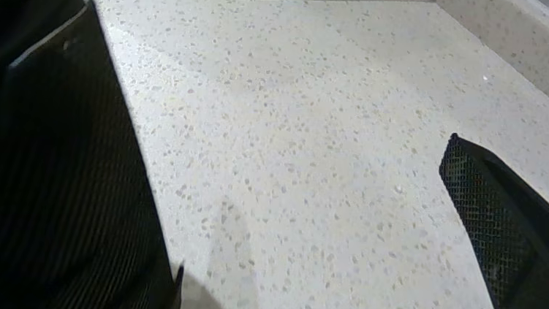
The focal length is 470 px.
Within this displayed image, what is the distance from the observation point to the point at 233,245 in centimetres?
24.7

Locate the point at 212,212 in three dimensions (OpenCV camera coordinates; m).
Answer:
(-0.034, 0.032, 0.257)

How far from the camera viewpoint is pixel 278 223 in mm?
262

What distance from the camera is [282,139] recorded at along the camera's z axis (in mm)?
303

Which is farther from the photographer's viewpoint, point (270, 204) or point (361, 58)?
point (361, 58)

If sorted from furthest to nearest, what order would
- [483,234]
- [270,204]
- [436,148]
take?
[436,148], [270,204], [483,234]

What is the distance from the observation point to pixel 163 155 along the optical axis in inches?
10.71

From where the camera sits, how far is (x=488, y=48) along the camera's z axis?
42.5 centimetres

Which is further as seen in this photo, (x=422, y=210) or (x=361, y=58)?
(x=361, y=58)

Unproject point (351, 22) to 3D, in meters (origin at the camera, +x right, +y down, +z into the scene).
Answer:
(0.065, -0.112, 0.412)

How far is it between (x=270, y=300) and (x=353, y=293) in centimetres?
4.3

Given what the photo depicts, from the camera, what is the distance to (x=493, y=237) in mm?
103

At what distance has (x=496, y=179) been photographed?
0.11 m

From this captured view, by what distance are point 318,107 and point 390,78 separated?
7.3cm

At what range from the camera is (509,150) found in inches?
13.30

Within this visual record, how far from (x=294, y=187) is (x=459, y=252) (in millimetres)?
98

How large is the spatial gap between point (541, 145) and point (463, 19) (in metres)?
0.15

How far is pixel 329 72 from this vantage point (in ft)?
1.18

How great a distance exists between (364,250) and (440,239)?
4.8 cm

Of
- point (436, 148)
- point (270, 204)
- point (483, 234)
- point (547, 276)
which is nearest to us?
point (547, 276)

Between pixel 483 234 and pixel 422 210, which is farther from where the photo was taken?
pixel 422 210

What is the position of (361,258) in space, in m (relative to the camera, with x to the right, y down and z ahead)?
(0.046, 0.056, 0.256)

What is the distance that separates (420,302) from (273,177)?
10.4 cm
